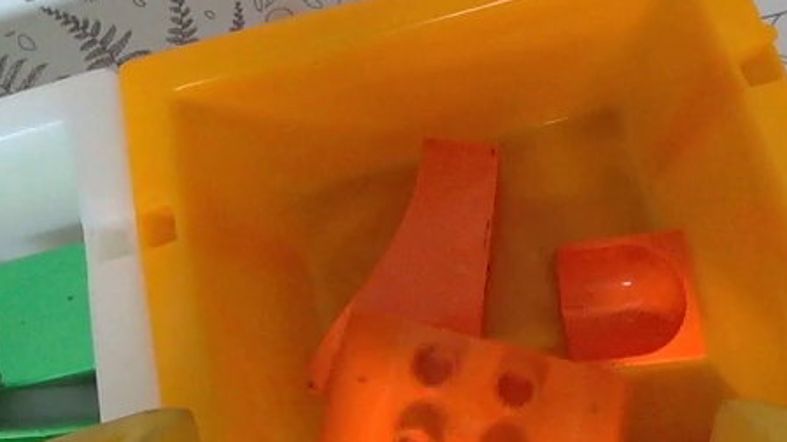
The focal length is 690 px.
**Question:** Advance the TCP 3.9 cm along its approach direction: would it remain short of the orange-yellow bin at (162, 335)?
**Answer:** no

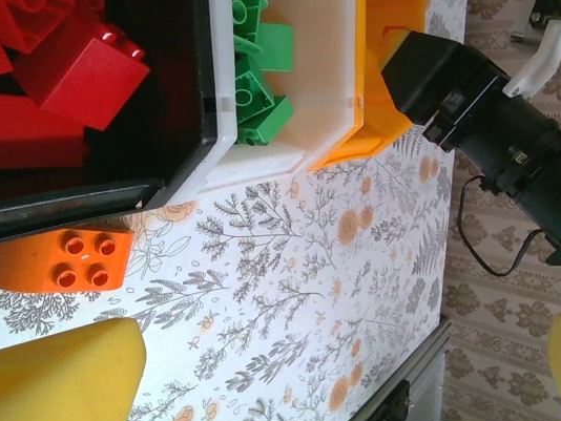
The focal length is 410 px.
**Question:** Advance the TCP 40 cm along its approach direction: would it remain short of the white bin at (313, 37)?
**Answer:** no

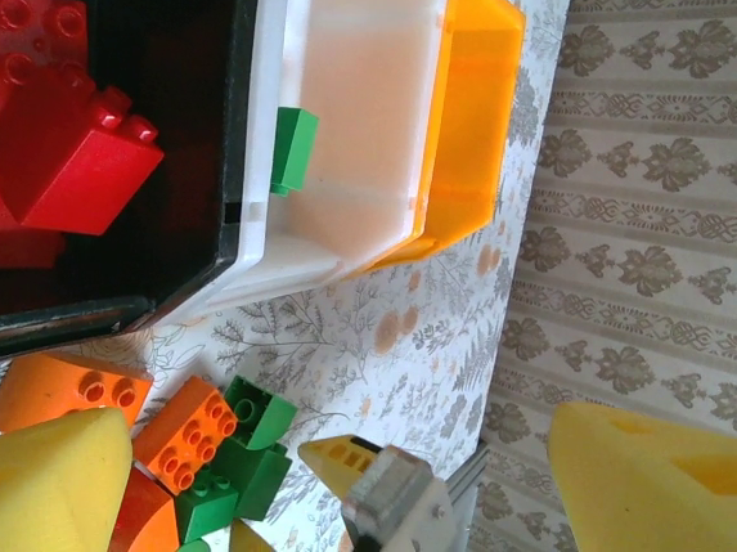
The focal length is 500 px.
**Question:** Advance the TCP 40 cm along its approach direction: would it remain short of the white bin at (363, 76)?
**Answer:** no

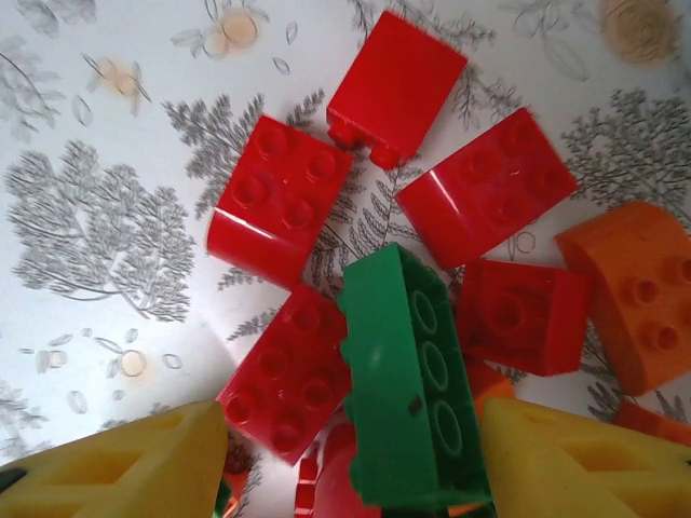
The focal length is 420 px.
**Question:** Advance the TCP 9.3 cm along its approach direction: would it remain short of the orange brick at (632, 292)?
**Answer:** no

